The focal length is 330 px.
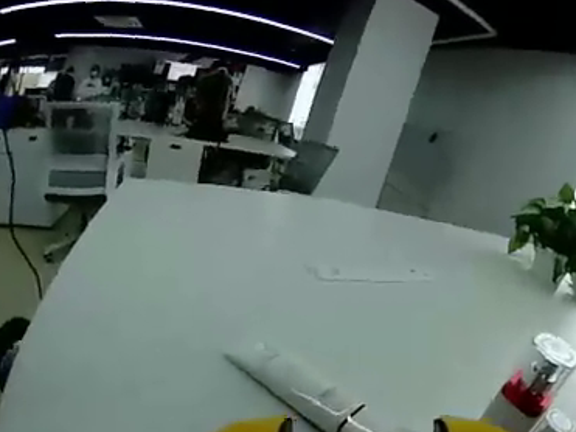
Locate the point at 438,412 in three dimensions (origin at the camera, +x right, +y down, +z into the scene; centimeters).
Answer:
(15.8, 21.4, 28.4)

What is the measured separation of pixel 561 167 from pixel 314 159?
204.9 cm

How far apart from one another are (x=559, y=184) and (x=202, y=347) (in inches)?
113.20

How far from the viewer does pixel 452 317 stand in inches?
20.26

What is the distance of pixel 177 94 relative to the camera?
3.263m

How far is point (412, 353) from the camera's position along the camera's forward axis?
393 mm

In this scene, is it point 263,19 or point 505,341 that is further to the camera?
point 263,19

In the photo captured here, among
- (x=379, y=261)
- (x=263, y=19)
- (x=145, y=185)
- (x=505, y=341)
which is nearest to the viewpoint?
(x=505, y=341)

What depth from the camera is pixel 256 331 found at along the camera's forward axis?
388 millimetres

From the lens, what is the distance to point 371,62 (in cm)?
277.7

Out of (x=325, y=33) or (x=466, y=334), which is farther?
(x=325, y=33)

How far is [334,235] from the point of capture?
82.7 cm

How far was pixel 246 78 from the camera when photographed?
5.637m

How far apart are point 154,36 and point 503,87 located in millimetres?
5377

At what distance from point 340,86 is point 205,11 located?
3.258m

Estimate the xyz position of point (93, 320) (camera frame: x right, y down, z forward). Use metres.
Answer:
(-0.244, 0.110, 0.335)

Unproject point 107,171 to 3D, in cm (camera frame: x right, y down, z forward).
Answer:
(-100.7, -27.8, 161.5)

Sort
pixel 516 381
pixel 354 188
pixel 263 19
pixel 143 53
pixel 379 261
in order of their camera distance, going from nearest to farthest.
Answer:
pixel 516 381
pixel 379 261
pixel 354 188
pixel 263 19
pixel 143 53

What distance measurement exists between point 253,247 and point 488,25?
363.2 centimetres

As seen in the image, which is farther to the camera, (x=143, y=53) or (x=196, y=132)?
(x=143, y=53)

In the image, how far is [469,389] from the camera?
1.074ft

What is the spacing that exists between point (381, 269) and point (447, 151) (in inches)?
127.22

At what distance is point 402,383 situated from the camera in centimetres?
33.2
